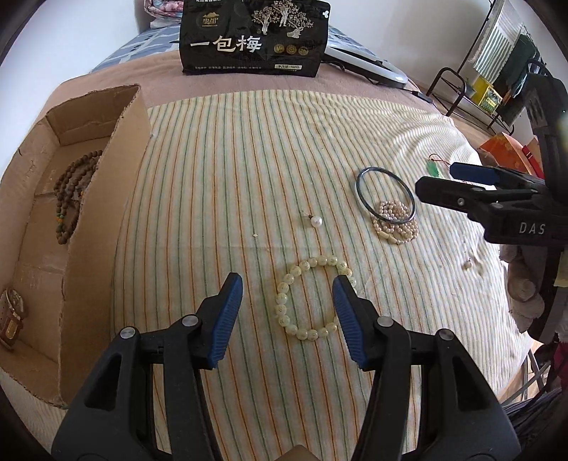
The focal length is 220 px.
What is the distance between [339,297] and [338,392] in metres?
0.08

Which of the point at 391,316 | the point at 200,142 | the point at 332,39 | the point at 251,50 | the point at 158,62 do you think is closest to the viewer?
the point at 391,316

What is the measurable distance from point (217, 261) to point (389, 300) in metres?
0.14

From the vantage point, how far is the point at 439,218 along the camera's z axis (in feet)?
0.68

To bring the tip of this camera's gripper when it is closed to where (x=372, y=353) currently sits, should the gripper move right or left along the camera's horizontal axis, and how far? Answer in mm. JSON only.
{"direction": "right", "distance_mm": 31}

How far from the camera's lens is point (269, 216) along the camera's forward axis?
0.17 metres

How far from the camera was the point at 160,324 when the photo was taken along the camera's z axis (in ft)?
0.39

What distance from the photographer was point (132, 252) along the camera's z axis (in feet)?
0.45

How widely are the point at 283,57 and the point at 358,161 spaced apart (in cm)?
22.7

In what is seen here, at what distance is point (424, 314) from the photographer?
0.15 meters

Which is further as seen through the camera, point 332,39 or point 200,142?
point 332,39

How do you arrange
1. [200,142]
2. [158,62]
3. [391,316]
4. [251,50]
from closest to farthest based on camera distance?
[391,316], [200,142], [251,50], [158,62]

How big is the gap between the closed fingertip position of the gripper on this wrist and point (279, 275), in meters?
0.02

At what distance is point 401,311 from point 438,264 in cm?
7.4

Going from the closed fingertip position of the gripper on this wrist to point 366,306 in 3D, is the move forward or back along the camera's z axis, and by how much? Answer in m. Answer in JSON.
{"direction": "back", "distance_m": 0.045}

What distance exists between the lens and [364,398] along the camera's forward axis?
11.4cm

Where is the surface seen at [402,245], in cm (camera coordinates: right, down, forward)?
(10.8, 2.0, 18.0)

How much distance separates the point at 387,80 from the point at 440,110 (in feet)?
5.11

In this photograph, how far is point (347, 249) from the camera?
16.8 centimetres

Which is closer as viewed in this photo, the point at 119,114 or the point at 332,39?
the point at 119,114

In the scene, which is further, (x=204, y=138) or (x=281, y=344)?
(x=204, y=138)

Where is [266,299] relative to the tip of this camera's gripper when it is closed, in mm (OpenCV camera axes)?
(-13, 15, 10)

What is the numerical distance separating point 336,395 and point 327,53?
21.26 inches

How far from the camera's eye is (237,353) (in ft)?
0.39

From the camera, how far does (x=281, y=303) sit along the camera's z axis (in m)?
0.14

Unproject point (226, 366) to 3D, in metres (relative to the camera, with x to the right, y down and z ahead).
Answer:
(-0.037, 0.091, 0.115)

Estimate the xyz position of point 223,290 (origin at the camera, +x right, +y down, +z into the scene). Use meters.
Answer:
(-0.029, 0.031, 0.099)
